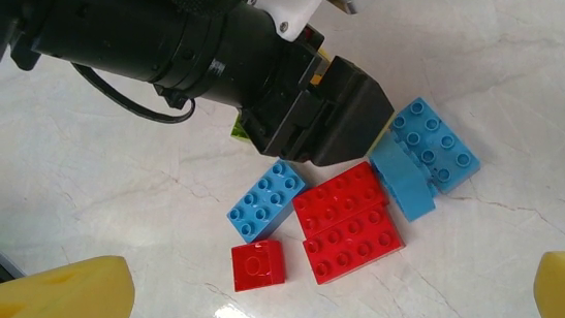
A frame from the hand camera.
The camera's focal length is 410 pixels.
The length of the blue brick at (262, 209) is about 62 millimeters.
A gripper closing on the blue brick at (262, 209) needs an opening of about 35 millimeters.
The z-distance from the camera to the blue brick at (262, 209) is 305 millimeters.
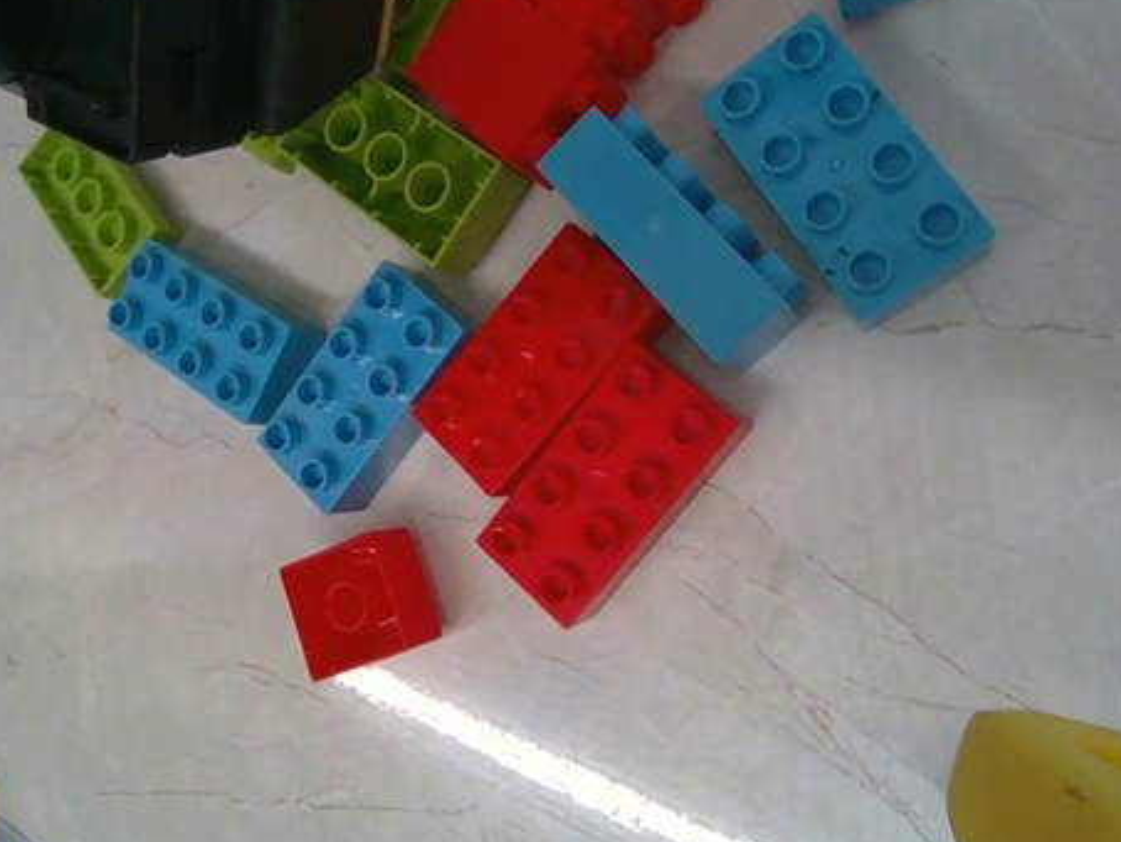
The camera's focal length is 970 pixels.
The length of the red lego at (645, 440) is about 63 millimeters.
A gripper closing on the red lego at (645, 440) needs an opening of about 33 millimeters.
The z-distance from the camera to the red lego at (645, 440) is 223 millimeters.
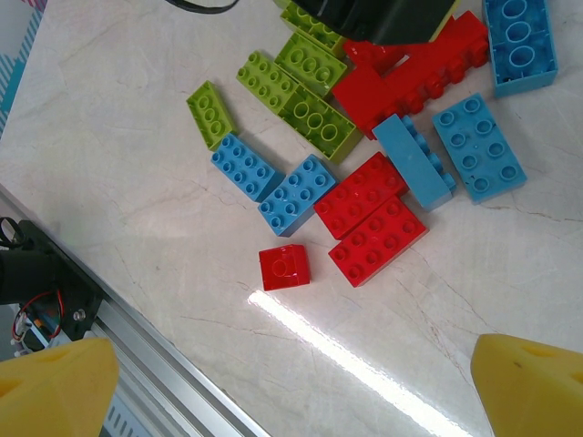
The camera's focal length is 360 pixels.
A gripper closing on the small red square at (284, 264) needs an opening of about 37 millimeters.
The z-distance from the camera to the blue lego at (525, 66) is 209 millimeters.
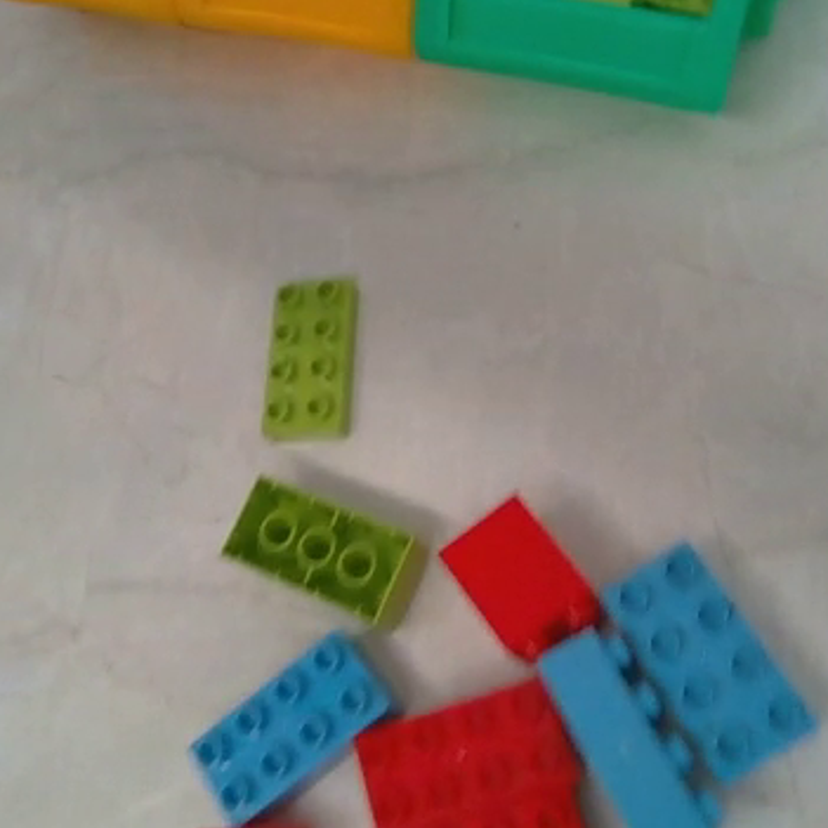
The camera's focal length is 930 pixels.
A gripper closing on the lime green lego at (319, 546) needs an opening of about 29 millimeters.
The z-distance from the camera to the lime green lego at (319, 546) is 319 millimeters.
